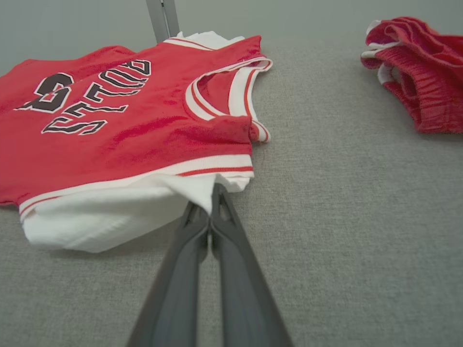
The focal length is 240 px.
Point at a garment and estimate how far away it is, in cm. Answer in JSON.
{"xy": [451, 83], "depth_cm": 15.1}
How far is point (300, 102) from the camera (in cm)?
22.6
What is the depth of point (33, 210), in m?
0.144
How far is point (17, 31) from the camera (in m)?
0.704
